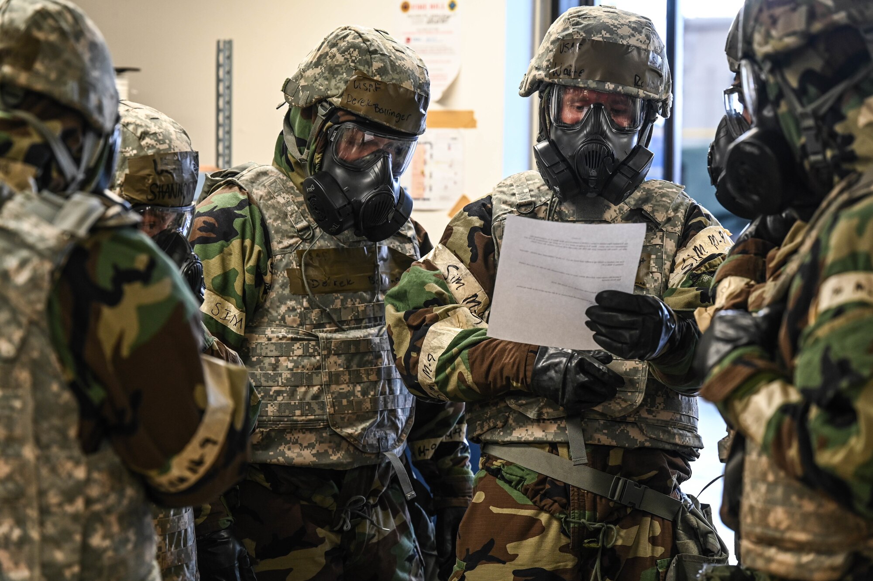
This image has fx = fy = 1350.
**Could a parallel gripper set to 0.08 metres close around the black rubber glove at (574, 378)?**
No.

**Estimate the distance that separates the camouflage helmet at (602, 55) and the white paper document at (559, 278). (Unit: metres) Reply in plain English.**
The camouflage helmet at (602, 55) and the white paper document at (559, 278) sit about 0.46 metres from each other.

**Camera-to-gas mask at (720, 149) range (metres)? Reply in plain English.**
The distance from the camera to the gas mask at (720, 149) is 2.38 metres.

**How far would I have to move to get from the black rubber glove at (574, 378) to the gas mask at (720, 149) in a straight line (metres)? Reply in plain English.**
The distance separating the black rubber glove at (574, 378) and the gas mask at (720, 149) is roughly 0.50 metres.

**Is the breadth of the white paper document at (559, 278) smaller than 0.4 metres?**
Yes.

